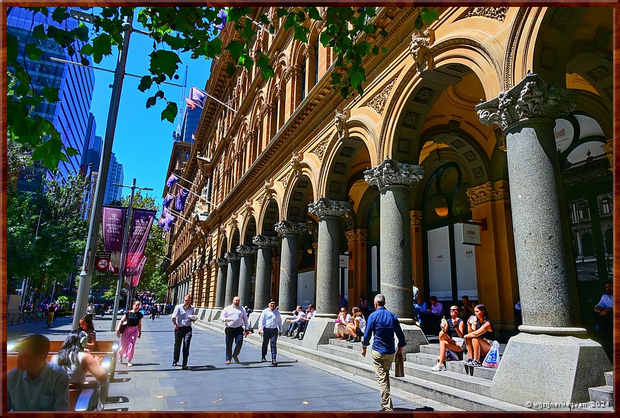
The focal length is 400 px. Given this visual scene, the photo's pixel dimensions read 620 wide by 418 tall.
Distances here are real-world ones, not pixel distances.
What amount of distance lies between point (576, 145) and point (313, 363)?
32.4 feet

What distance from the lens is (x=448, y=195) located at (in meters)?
16.1

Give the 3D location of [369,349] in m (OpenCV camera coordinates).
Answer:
(1.37, 3.23, 9.16)

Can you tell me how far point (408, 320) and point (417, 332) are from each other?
329 millimetres

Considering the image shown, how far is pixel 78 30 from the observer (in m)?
4.27

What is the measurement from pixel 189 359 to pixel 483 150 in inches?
478

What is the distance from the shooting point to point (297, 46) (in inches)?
752

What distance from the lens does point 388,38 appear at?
11.0 m

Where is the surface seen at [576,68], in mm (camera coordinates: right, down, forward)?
(6372, -3355, 9516)

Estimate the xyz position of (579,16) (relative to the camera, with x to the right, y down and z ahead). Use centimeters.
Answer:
(450, -320, 663)

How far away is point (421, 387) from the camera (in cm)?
679

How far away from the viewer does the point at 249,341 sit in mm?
17703

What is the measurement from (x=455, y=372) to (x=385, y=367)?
1.93 m

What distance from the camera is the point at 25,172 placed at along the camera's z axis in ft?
77.7

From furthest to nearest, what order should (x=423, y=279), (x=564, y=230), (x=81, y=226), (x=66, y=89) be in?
1. (x=66, y=89)
2. (x=81, y=226)
3. (x=423, y=279)
4. (x=564, y=230)

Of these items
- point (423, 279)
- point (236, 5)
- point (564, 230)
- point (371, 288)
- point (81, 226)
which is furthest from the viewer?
point (81, 226)

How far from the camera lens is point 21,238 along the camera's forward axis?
76.2 feet

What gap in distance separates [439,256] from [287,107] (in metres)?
9.76

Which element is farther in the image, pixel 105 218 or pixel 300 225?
pixel 300 225

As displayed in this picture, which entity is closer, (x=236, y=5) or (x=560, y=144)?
(x=236, y=5)

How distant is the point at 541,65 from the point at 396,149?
4209 millimetres

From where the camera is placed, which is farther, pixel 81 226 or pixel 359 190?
pixel 81 226

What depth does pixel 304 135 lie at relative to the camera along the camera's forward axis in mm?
16594
